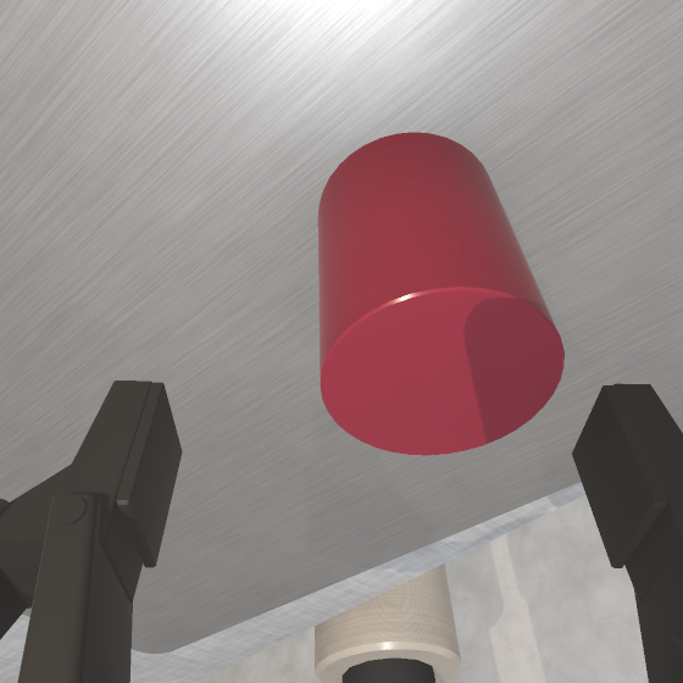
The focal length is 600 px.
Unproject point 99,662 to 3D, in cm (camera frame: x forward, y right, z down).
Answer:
(8.2, -3.3, 4.4)

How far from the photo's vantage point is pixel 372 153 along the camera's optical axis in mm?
148

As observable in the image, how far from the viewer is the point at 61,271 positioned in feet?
0.579

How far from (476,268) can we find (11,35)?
0.375 ft

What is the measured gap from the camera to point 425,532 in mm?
288

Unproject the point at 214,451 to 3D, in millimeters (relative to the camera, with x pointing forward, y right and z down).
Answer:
(239, -51, 44)

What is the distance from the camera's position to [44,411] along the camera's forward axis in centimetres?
21.9

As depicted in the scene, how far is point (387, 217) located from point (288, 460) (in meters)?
0.144

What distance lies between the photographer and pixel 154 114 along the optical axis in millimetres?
146

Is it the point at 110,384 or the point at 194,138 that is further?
the point at 110,384

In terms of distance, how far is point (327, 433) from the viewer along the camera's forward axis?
0.233 meters

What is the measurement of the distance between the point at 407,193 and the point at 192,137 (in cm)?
5.9

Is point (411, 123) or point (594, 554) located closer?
point (411, 123)

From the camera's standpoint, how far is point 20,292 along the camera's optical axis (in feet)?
0.594

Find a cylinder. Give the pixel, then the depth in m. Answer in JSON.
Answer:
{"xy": [427, 303], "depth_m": 0.106}

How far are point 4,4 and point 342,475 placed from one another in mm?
193

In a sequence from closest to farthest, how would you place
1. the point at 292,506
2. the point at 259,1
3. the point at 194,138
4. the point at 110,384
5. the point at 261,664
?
1. the point at 259,1
2. the point at 194,138
3. the point at 110,384
4. the point at 292,506
5. the point at 261,664

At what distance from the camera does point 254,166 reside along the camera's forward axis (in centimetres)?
15.6
